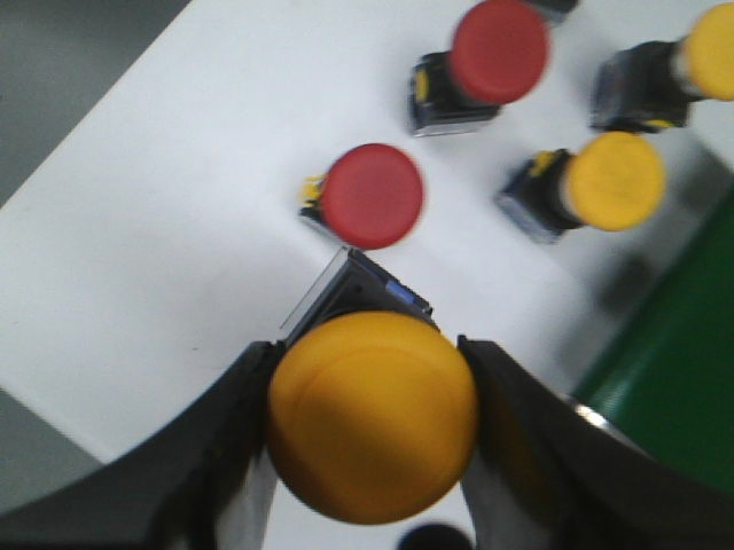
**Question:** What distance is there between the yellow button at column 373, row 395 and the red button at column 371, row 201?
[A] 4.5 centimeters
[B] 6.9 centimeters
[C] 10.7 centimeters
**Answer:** [C]

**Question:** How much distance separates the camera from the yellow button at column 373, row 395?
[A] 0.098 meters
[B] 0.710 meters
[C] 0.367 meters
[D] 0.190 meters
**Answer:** [A]

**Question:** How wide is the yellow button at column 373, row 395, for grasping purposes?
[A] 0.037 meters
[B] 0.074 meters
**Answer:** [A]

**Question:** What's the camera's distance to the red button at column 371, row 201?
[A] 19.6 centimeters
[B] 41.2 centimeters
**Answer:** [A]

